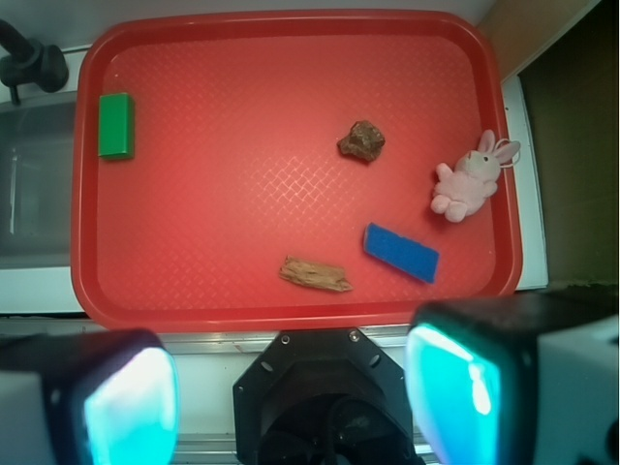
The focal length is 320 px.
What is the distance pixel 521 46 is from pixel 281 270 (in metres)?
0.302

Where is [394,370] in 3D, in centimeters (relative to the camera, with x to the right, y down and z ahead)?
(8.6, 11.5, 27.1)

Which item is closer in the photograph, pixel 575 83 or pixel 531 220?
pixel 575 83

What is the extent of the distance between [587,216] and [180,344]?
0.385 metres

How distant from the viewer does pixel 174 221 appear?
0.299m

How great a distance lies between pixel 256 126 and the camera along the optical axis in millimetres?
307

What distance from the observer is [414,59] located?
1.034 ft

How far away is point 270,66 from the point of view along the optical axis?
1.025ft

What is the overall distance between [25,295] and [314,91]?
35.6cm

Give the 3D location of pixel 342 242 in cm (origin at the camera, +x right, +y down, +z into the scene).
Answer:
(4.5, 0.5, 29.9)

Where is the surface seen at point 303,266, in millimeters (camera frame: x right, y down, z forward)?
(8, 27, 289)

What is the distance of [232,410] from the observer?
0.288m

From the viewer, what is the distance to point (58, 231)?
12.33 inches

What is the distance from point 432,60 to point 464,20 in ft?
0.185

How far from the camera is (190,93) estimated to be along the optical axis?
0.310m

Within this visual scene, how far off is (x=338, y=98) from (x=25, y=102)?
0.338 m

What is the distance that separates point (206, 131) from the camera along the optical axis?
0.306m

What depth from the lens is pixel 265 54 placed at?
0.314m

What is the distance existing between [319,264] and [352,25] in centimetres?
24.2
